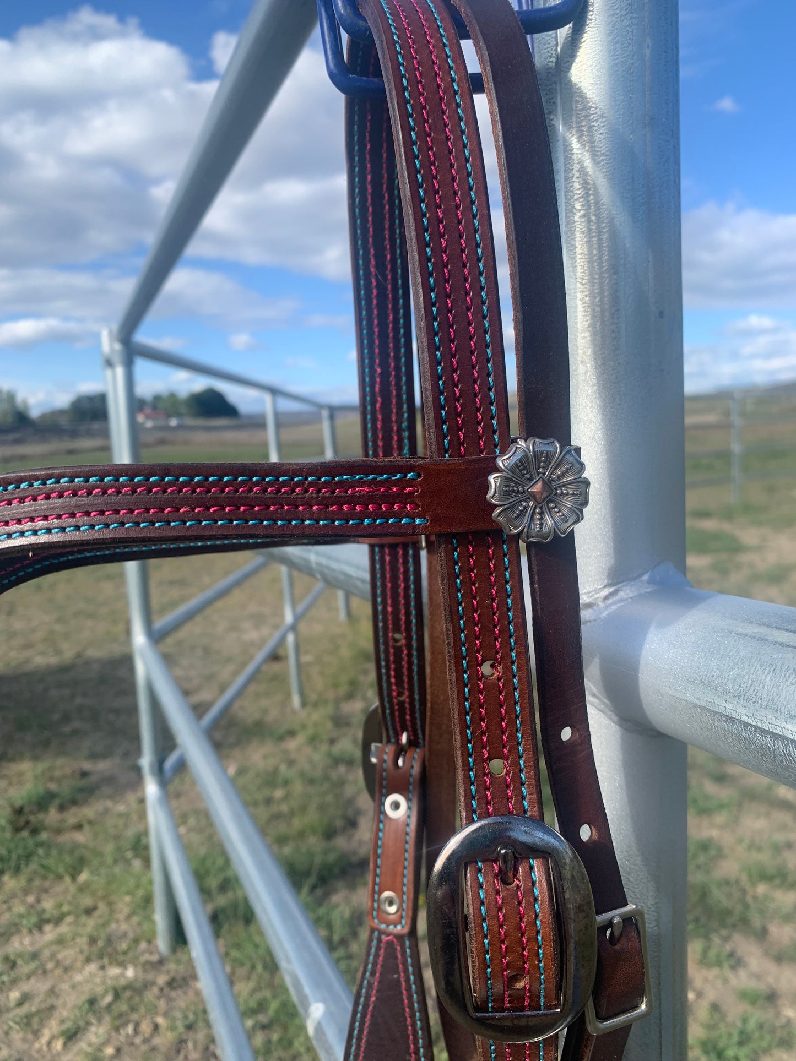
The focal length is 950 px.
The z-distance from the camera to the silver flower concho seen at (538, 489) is 24.3 centimetres.
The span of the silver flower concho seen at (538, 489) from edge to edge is 2.7 centimetres.
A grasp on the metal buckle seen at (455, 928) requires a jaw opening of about 4.3 centimetres.
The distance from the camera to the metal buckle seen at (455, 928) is 24.7 centimetres.
